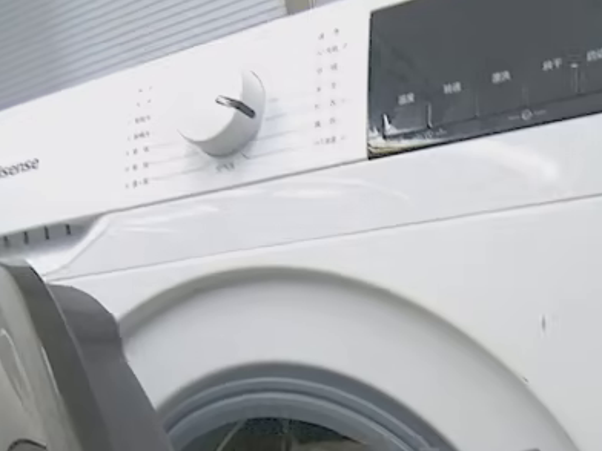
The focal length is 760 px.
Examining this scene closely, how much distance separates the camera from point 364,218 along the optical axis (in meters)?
0.402

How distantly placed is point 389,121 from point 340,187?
0.142ft

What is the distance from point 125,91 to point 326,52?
5.72 inches

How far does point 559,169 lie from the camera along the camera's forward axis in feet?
1.140

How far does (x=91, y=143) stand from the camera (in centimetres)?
51.3

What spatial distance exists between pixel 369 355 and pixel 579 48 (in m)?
0.190

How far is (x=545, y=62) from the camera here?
1.182ft

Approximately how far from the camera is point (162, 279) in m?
0.472

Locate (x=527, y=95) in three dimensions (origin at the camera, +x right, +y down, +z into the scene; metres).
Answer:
(0.110, -0.062, 0.362)

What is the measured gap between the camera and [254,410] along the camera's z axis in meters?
0.455

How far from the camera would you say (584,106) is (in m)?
0.346

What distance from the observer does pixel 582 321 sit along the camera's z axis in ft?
1.104

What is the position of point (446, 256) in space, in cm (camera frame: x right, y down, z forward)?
(7.4, 1.6, 37.6)

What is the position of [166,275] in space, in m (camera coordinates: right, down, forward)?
(-0.080, 0.032, 0.471)

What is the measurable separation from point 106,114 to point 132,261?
9.8 centimetres

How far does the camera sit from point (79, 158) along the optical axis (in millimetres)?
517

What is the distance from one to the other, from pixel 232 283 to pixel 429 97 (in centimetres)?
16.0

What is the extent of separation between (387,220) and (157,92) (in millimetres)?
177
